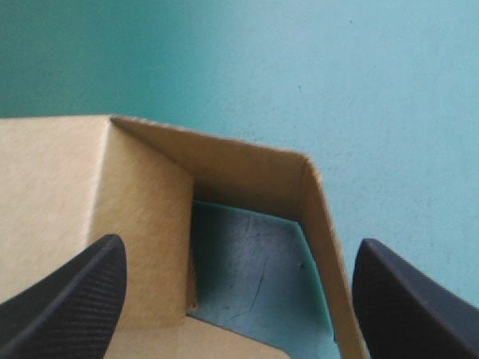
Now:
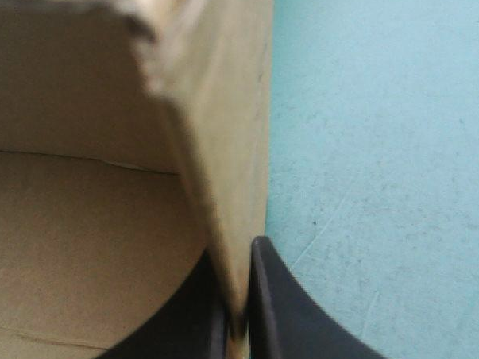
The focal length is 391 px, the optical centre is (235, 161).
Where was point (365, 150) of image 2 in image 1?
[243, 116]
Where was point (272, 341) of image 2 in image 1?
on the gripper
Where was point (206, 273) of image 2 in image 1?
on the gripper
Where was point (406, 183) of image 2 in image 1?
[269, 132]
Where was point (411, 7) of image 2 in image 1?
[264, 4]
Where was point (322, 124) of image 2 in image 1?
[216, 104]
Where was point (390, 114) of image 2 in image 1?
[257, 89]
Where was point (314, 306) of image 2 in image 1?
on the gripper
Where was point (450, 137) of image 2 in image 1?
[293, 97]
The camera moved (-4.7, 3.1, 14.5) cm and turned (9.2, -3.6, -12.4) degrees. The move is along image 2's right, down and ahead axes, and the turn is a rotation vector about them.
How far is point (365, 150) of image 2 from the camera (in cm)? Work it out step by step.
In image 1: (243, 116)
Lens distortion: small
With the camera's turn undone = (243, 116) rotated by (-9.2, 3.6, 12.4) degrees = (270, 184)
Shift in x = 270 - 365 = -95 px
Pixels from centre = 270 - 235 = 35 px
Depth = (focal length * move right - pixels from centre * move ahead) / shift = (391 * (-4.7) - 35 * 14.5) / (-95) = (-1837.7 - 507.5) / (-95) = -2345.2 / (-95) = 24.7 cm
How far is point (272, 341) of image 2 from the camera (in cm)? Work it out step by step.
In image 1: it moves with the camera, so can't triangulate
Depth by eye: about 6.8 cm
